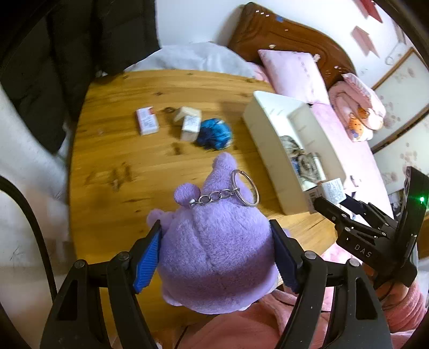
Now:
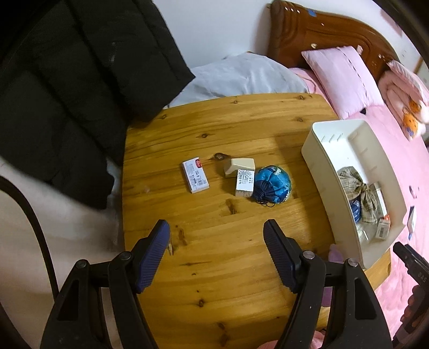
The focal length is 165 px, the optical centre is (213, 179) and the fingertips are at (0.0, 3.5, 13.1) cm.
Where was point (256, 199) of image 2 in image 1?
[200, 143]
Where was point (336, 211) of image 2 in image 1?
[275, 164]
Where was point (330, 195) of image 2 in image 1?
[269, 150]
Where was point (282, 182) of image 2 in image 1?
[223, 130]
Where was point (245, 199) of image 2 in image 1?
[190, 144]
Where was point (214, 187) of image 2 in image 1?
[162, 132]
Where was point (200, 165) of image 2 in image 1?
[152, 113]
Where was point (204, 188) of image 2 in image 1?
[153, 131]
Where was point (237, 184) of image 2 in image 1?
[184, 126]
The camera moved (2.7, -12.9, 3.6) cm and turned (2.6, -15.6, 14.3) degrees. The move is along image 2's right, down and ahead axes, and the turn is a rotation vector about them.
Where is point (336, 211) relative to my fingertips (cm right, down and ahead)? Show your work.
Same point in image 1: (275, 164)
Lens distortion: too large to triangulate
Estimated depth: about 23.8 cm
Right of the camera: about 22.7 cm
Down from the camera: about 5.8 cm
From the fingertips = (right, down, depth) - fingertips = (22.7, 5.8, 23.8) - (0.0, 3.5, 13.1) = (22.7, 2.3, 10.7) cm
Is that point where the fingertips would close? no
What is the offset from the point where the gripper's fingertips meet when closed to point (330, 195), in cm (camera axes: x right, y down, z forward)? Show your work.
Same point in image 1: (269, 150)
Lens distortion: too large to triangulate
Estimated depth: about 24.9 cm
Right of the camera: about 21.8 cm
Down from the camera: about 3.0 cm
From the fingertips = (right, down, depth) - fingertips = (21.8, 3.0, 24.9) - (0.0, 3.5, 13.1) = (21.8, -0.5, 11.8) cm
Is that point where the fingertips would close? no
